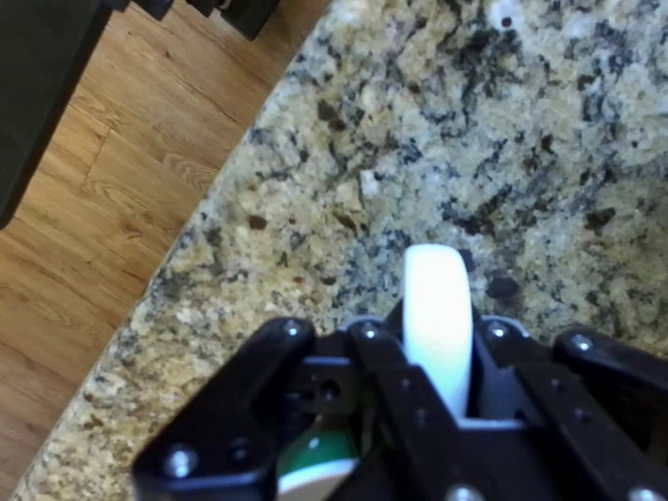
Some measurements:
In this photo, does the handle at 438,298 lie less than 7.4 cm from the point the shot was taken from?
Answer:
No
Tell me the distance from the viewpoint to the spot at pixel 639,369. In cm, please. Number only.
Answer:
10.9
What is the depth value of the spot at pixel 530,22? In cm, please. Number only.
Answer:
16.5
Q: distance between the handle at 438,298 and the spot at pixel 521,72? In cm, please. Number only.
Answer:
8.9
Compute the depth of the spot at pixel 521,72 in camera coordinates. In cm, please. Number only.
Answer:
17.2
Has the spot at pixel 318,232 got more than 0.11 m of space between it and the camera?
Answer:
Yes
